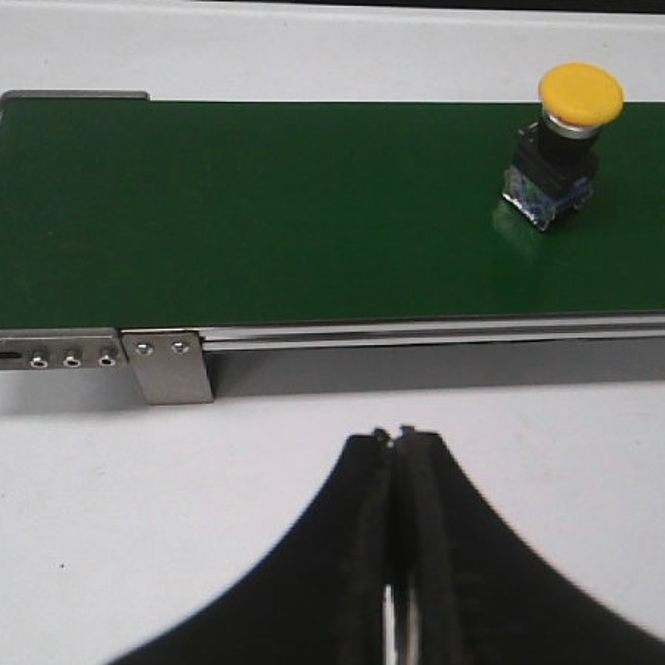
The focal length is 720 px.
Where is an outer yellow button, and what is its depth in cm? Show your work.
Pixel: (578, 93)
Edges: (540, 94), (622, 94)
Size in the image = 622 − 540 = 82 px
True size ≈ 3.7 cm
Depth = focal length × true size ÷ size in the image = 720 × 3.7 ÷ 82 = 32.5 cm
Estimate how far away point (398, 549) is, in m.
0.103
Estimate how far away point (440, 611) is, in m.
0.072
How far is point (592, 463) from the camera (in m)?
0.382
